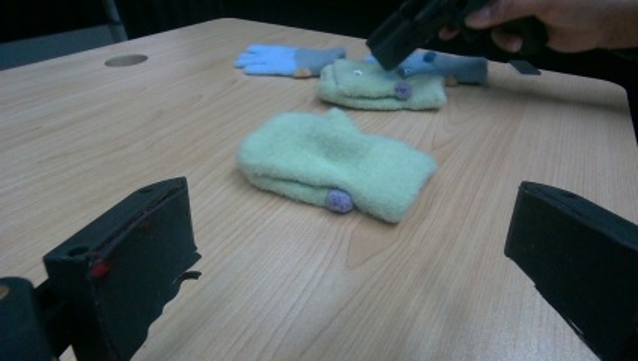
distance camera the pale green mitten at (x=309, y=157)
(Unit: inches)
Around 7.5in.
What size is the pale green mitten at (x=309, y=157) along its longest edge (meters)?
Around 0.104m.
